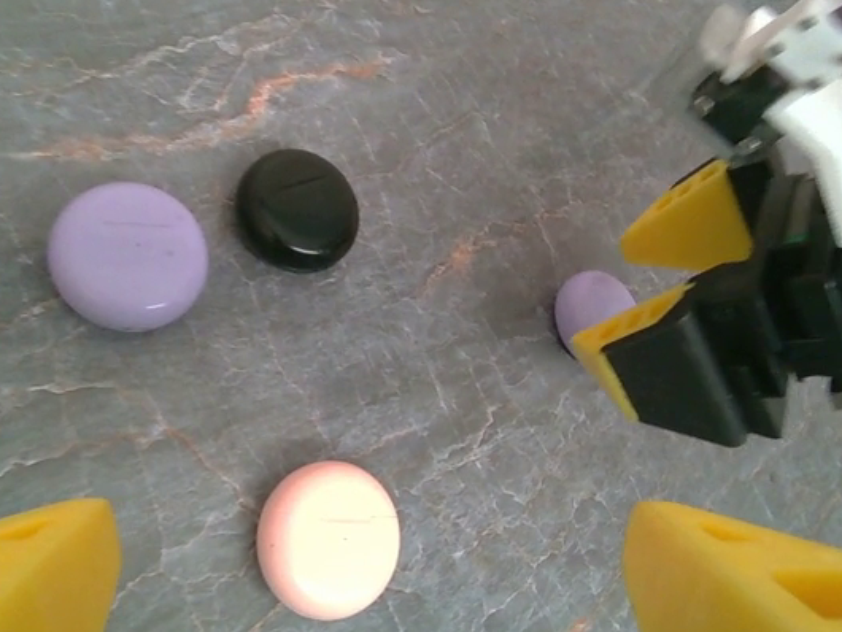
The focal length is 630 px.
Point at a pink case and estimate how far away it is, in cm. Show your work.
Pixel: (328, 539)
Edge pixels: (328, 461), (328, 620)
Apparent span = 620 - 461 = 159 px
Real span ~ 4.9 cm
Distance from the camera = focal length * real span / apparent span = 630 * 4.9 / 159 = 19.4 cm
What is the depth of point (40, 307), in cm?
19.6
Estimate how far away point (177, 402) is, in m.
0.208
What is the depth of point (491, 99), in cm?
33.9
